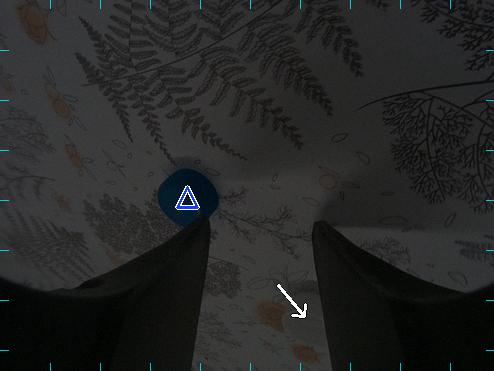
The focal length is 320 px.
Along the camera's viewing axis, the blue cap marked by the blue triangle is 0.161m out.
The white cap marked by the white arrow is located 0.075m from the end effector's fingertips.
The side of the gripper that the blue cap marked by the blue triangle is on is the left.
